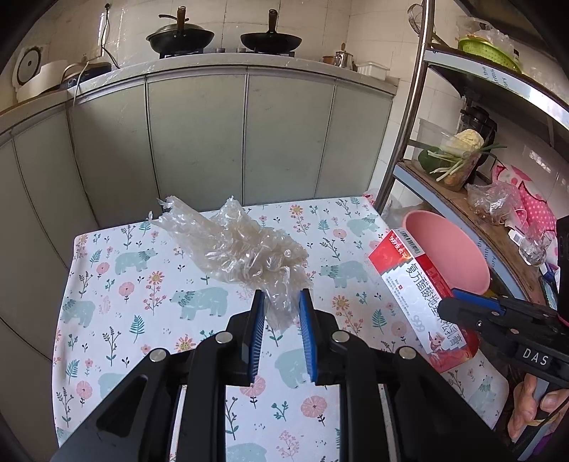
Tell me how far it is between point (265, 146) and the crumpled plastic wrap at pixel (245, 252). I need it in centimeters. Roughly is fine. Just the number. 90
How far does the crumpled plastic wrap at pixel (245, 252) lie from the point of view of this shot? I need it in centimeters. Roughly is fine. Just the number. 12
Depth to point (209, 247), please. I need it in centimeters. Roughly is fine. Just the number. 12
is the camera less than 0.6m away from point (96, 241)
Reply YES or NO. YES
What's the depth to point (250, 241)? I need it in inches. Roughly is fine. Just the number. 5
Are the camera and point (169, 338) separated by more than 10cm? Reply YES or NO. YES
